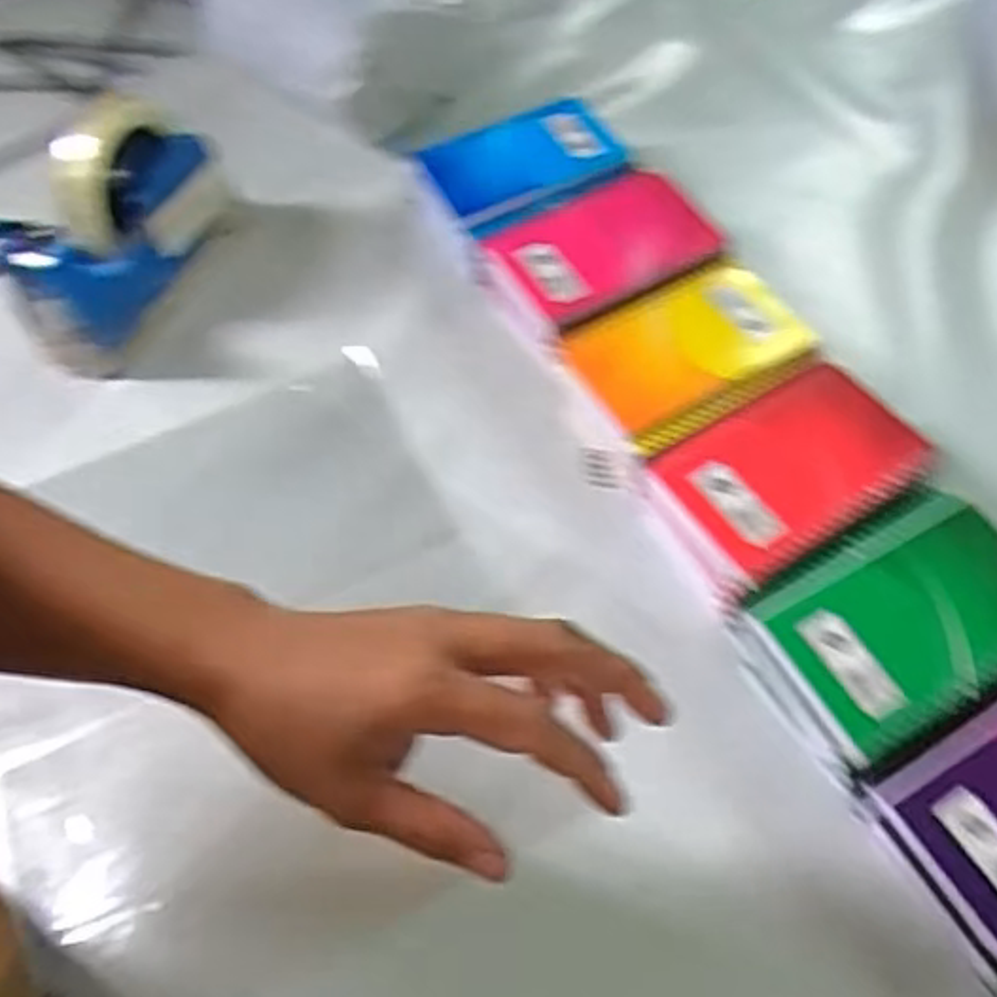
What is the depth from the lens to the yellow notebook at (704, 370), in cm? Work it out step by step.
Opposite edges: (595, 401), (779, 296)
True size parallel to the image plane ≈ 12.3 cm
Size in pixels = sqrt((779 - 595)^2 + (401 - 296)^2) = 212 px
Focal length ≈ 1050 px
Depth = focal length * true size / size in pixels = 1050 * 12.3 / 212 = 60.9 cm
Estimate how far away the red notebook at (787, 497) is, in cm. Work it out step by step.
Opposite edges: (678, 540), (888, 408)
True size parallel to the image plane ≈ 12.9 cm
Size in pixels = sqrt((888 - 678)^2 + (540 - 408)^2) = 248 px
Depth = focal length * true size / size in pixels = 1050 * 12.9 / 248 = 54.6 cm
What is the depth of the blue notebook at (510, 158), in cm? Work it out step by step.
Opposite edges: (441, 196), (607, 125)
True size parallel to the image plane ≈ 12.2 cm
Size in pixels = sqrt((607 - 441)^2 + (196 - 125)^2) = 181 px
Depth = focal length * true size / size in pixels = 1050 * 12.2 / 181 = 70.8 cm
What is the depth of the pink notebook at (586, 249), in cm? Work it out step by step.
Opposite edges: (514, 288), (695, 205)
True size parallel to the image plane ≈ 12.5 cm
Size in pixels = sqrt((695 - 514)^2 + (288 - 205)^2) = 199 px
Depth = focal length * true size / size in pixels = 1050 * 12.5 / 199 = 66.0 cm
